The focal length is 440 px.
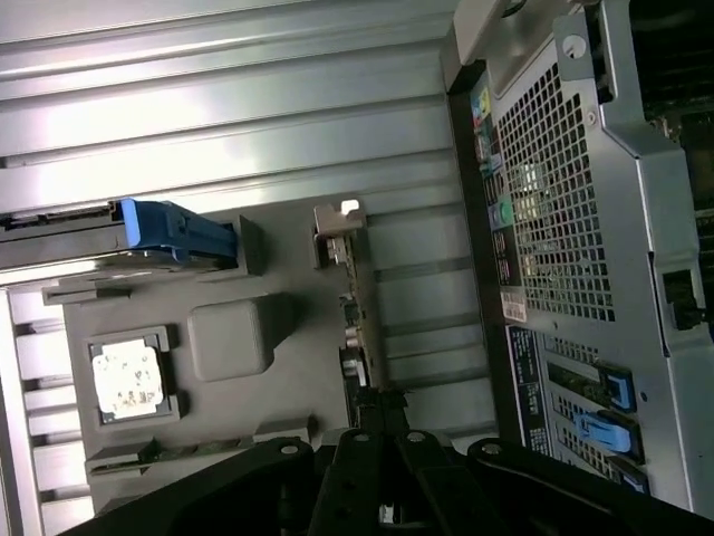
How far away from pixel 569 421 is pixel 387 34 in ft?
0.942

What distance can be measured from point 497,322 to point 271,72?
236 mm

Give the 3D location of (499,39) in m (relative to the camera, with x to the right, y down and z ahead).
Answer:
(0.082, -0.134, 0.250)

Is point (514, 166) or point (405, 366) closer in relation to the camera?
point (514, 166)

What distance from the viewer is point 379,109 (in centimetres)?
31.2

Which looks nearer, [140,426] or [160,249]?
[160,249]

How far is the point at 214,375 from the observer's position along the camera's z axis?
0.168m

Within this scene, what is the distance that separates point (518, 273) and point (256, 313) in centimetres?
16.6

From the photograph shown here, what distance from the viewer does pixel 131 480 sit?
30.2 centimetres

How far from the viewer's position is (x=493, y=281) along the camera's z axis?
0.297 metres

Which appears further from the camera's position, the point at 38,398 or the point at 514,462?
the point at 38,398

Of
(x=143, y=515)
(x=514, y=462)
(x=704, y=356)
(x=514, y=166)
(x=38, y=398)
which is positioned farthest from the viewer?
(x=38, y=398)

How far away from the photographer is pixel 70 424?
1.024 ft

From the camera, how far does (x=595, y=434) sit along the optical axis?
18.3 cm

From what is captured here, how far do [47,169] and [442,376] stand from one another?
1.050 feet

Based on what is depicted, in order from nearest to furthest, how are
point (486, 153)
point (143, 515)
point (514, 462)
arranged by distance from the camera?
point (143, 515), point (514, 462), point (486, 153)

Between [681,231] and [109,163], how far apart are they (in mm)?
337

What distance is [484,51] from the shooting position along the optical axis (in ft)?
0.823

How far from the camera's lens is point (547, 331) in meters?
0.235

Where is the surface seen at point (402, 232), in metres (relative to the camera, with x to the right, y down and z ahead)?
(0.033, -0.029, 0.313)

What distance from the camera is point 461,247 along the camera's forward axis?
12.32 inches

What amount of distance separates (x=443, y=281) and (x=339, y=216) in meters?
0.147

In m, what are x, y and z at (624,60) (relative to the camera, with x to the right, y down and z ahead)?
(0.099, -0.079, 0.160)
